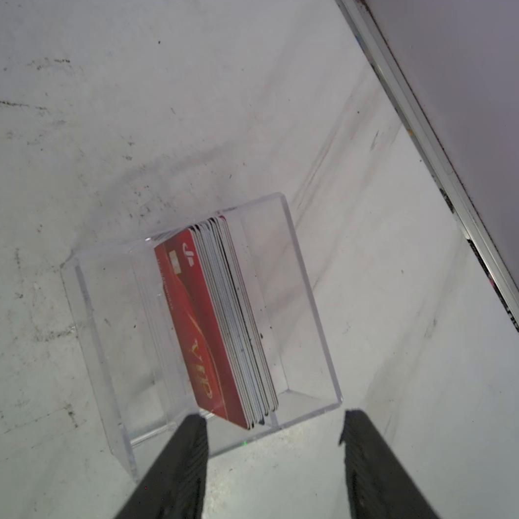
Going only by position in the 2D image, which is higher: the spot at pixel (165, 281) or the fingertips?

In the 2D image, the spot at pixel (165, 281) appears higher than the fingertips.

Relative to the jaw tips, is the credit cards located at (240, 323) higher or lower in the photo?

In the photo, the credit cards located at (240, 323) appears higher than the jaw tips.

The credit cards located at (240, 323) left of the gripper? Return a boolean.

True

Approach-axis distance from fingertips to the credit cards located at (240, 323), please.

Close to 0.054 meters.

